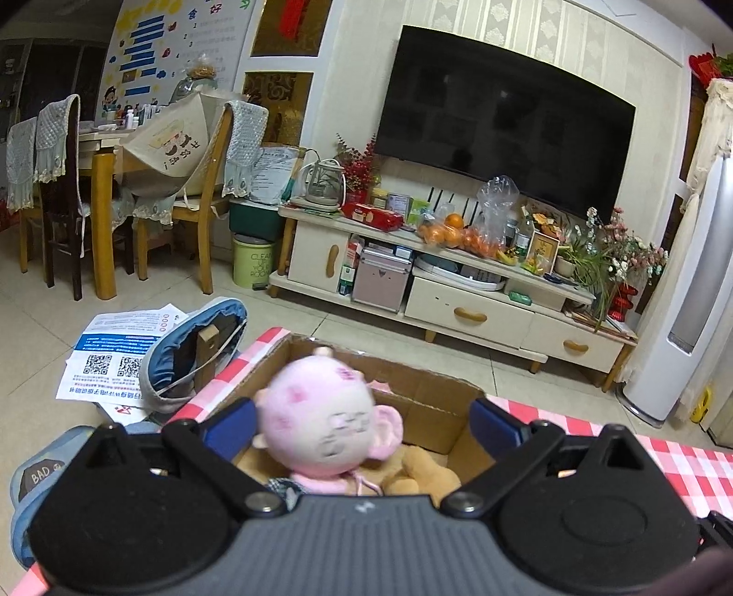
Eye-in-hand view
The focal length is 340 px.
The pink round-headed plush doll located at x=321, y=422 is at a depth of 23.7 centimeters.
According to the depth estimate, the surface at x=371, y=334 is 135.4 centimeters from the camera.
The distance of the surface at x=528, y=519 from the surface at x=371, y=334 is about 130.2 centimeters.
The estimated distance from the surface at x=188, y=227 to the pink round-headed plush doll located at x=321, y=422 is 172.2 centimeters.
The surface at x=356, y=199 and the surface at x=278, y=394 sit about 123.3 centimeters from each other.
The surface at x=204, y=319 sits 45.6 centimeters from the camera.
